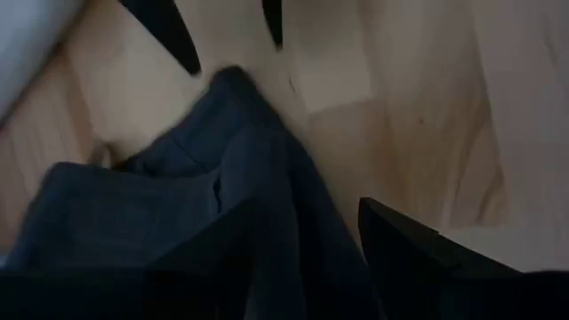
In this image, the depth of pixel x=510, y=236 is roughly 13.8 centimetres.
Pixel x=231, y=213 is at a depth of 8.8 centimetres.
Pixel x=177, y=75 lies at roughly 20.7 centimetres from the camera.
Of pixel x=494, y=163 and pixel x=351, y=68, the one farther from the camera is pixel x=351, y=68.
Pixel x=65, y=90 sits 26.3 centimetres from the camera.
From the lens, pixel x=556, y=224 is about 13.0 centimetres away.
